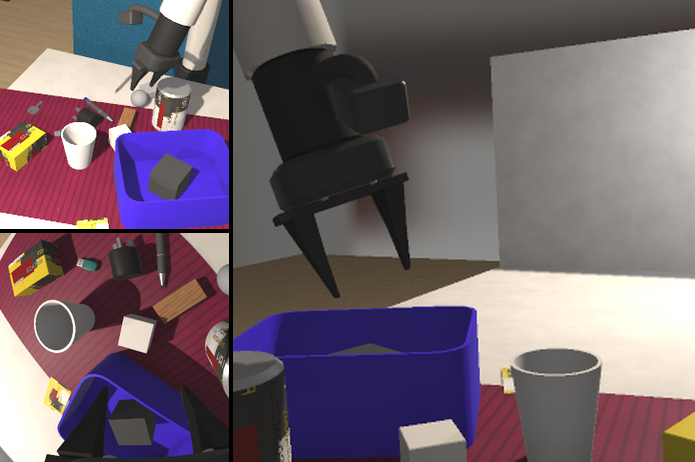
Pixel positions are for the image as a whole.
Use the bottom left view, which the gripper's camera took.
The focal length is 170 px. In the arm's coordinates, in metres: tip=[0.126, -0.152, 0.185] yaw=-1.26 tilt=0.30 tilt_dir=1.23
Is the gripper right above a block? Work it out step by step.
Block: at (137, 332)
Going straight down, the gripper lands at: (161, 339)
Gap right in the image ≈ -0.027 m
Gap up in the image ≈ 0.016 m
Image right, in the arm's axes = (cos(yaw), sin(yaw)) = (cos(-1.26), sin(-1.26)) = (0.306, -0.952)
Image up, in the arm's axes = (-sin(yaw), cos(yaw)) = (0.952, 0.306)
Move = gap right × image right + gap up × image up = -0.027 × (0.306, -0.952) + 0.016 × (0.952, 0.306) = (0.007, 0.031) m
Goal = tip + move = (0.126, -0.152) + (0.007, 0.031) = (0.133, -0.121) m
Distance to move = √(0.007² + 0.031²) = 0.032 m
Lined up (within 0.02 m)? 0.032 ≥ 0.02, so no
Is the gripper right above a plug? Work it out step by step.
Plug: at (125, 261)
Going straight down, the gripper lands at: (161, 339)
Gap right in the image ≈ -0.043 m
Gap up in the image ≈ 0.106 m
Image right, in the arm's axes = (cos(yaw), sin(yaw)) = (cos(-1.26), sin(-1.26)) = (0.306, -0.952)
Image up, in the arm's axes = (-sin(yaw), cos(yaw)) = (0.952, 0.306)
Move = gap right × image right + gap up × image up = -0.043 × (0.306, -0.952) + 0.106 × (0.952, 0.306) = (0.088, 0.073) m
Goal = tip + move = (0.126, -0.152) + (0.088, 0.073) = (0.214, -0.079) m
Distance to move = √(0.088² + 0.073²) = 0.114 m
Lined up (within 0.02 m)? 0.114 ≥ 0.02, so no
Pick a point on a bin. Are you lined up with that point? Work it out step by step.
Bin: at (141, 392)
Going straight down, the gripper lands at: (161, 339)
Gap right in the image ≈ -0.017 m
Gap up in the image ≈ -0.052 m
Image right, in the arm's axes = (cos(yaw), sin(yaw)) = (cos(-1.26), sin(-1.26)) = (0.306, -0.952)
Image up, in the arm's axes = (-sin(yaw), cos(yaw)) = (0.952, 0.306)
Move = gap right × image right + gap up × image up = -0.017 × (0.306, -0.952) + (-0.052) × (0.952, 0.306) = (-0.055, 0.000) m
Goal = tip + move = (0.126, -0.152) + (-0.055, 0.000) = (0.071, -0.152) m
Distance to move = √((-0.055)² + 0.000²) = 0.055 m
Lined up (within 0.02 m)? 0.055 ≥ 0.02, so no
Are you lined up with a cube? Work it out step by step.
Cube: at (133, 423)
Going straight down, the gripper lands at: (161, 339)
Gap right in the image ≈ -0.029 m
Gap up in the image ≈ -0.112 m
Image right, in the arm's axes = (cos(yaw), sin(yaw)) = (cos(-1.26), sin(-1.26)) = (0.306, -0.952)
Image up, in the arm's axes = (-sin(yaw), cos(yaw)) = (0.952, 0.306)
Move = gap right × image right + gap up × image up = -0.029 × (0.306, -0.952) + (-0.112) × (0.952, 0.306) = (-0.115, -0.007) m
Goal = tip + move = (0.126, -0.152) + (-0.115, -0.007) = (0.011, -0.159) m
Distance to move = √((-0.115)² + (-0.007)²) = 0.115 m
Lined up (within 0.02 m)? 0.115 ≥ 0.02, so no
